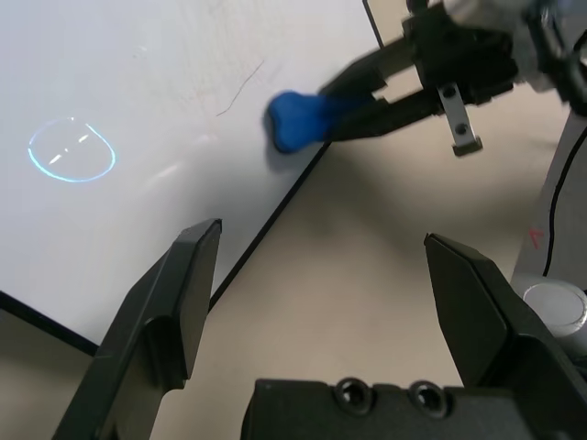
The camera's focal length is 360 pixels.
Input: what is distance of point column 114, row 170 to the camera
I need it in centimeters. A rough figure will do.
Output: 18 cm
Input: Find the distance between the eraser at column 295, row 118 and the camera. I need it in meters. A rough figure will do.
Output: 0.25 m
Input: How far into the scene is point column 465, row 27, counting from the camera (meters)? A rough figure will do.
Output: 0.19 m
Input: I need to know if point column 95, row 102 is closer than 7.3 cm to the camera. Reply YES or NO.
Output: NO
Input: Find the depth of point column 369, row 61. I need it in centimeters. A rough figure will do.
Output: 23 cm
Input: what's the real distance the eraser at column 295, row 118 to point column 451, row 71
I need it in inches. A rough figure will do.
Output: 4 in
